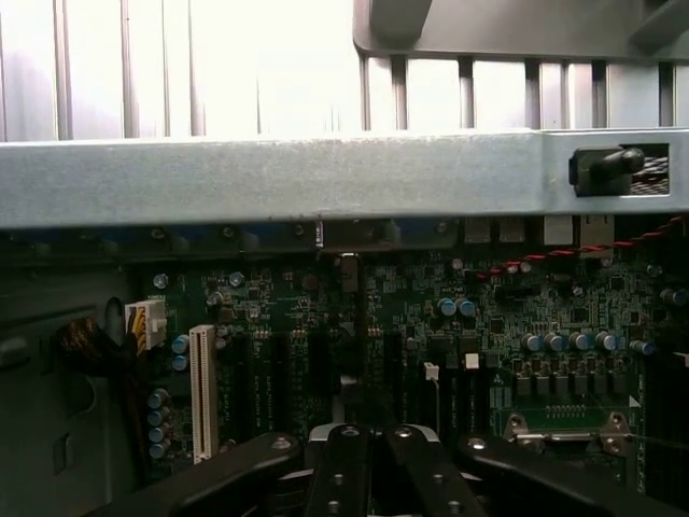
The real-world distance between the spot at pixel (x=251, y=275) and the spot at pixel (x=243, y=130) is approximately 3.4 inches.
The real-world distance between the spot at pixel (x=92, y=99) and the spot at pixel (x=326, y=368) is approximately 8.1 inches.
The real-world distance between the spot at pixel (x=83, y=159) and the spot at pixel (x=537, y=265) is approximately 8.5 inches.
